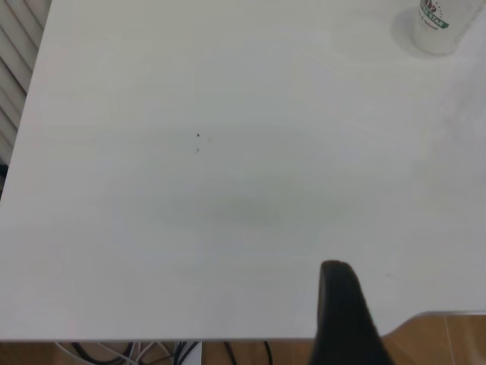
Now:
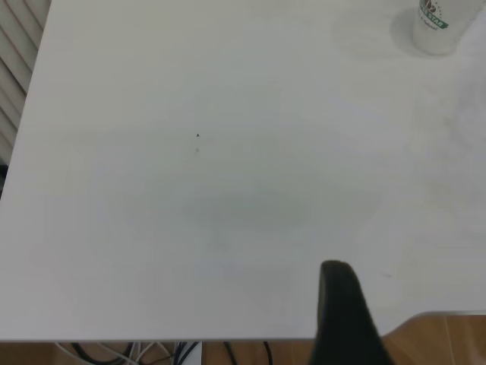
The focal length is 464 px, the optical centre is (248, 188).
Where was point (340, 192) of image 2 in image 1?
[340, 192]
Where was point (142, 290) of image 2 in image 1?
[141, 290]
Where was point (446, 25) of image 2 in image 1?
[447, 25]
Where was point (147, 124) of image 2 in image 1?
[147, 124]
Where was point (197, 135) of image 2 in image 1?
[197, 135]
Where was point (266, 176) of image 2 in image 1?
[266, 176]
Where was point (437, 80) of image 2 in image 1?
[437, 80]
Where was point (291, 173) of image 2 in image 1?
[291, 173]
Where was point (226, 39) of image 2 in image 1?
[226, 39]
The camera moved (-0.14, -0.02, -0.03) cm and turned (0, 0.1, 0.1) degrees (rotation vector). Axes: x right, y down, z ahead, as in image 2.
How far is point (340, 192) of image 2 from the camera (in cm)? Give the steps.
In image 1: (340, 192)
Lens distortion: small
Without the rotation = (340, 192) rotated by (0, -0.1, -0.1) degrees = (339, 192)
Parallax in x = 339 - 340 = -1 px, too small to triangulate
Depth by eye: about 53.0 cm
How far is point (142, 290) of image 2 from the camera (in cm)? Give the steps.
In image 1: (141, 290)
Lens distortion: small
Without the rotation = (141, 290) rotated by (0, -0.1, -0.1) degrees = (140, 290)
Parallax in x = 140 - 142 = -2 px, too small to triangulate
Depth by eye: about 49.3 cm
